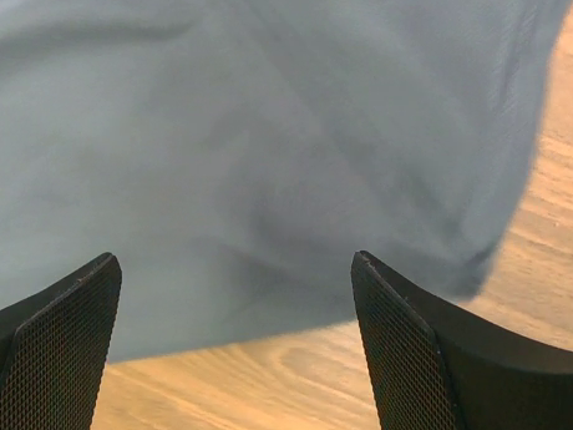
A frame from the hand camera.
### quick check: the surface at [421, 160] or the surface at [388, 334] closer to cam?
the surface at [388, 334]

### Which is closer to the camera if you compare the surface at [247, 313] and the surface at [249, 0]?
the surface at [249, 0]

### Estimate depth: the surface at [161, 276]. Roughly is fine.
around 21cm

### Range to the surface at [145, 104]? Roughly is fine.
around 19cm

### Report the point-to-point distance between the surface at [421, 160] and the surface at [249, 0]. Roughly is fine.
around 9cm

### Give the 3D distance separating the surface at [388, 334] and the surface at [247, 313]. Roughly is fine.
around 11cm

